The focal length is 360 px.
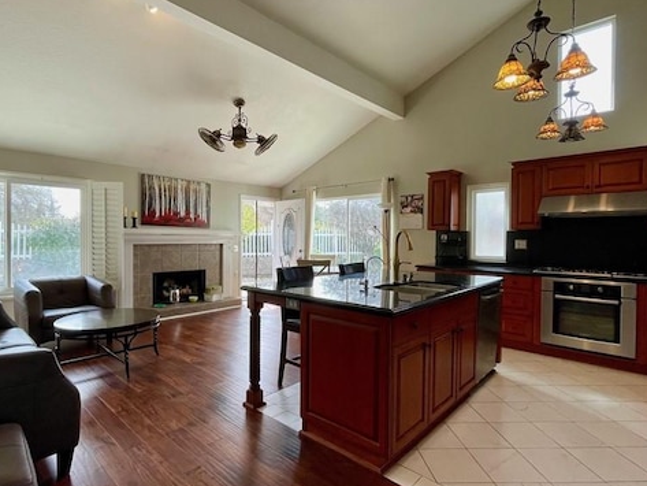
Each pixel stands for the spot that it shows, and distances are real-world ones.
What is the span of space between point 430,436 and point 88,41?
439 centimetres

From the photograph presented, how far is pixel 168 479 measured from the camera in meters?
1.88

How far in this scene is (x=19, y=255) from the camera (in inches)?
179

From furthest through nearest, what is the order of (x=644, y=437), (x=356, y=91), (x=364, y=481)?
(x=356, y=91)
(x=644, y=437)
(x=364, y=481)

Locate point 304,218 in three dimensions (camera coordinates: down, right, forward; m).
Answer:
(-0.49, -0.40, 7.20)

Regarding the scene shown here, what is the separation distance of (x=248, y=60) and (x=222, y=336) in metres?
3.38

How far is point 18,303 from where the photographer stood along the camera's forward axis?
13.0 ft

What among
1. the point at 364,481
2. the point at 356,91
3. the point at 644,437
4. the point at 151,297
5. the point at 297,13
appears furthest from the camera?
the point at 151,297

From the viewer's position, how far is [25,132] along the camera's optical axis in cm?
421

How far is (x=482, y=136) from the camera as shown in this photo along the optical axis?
16.8 ft

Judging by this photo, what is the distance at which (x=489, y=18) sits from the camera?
475 cm

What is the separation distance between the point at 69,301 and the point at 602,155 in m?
6.42

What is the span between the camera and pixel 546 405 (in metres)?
2.91

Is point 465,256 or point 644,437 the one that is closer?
point 644,437

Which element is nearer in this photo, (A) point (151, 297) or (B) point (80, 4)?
(B) point (80, 4)

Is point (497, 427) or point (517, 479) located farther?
point (497, 427)

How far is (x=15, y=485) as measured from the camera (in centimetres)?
125

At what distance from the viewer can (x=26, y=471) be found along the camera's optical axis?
52.0 inches

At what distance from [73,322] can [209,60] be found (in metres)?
3.05

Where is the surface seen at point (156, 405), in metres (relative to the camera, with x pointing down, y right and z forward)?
(1.24, -1.27, 2.67)

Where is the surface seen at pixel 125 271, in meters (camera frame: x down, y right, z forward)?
(0.43, -2.99, 5.27)

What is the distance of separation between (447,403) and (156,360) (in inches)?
110

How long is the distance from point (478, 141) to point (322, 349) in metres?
4.17
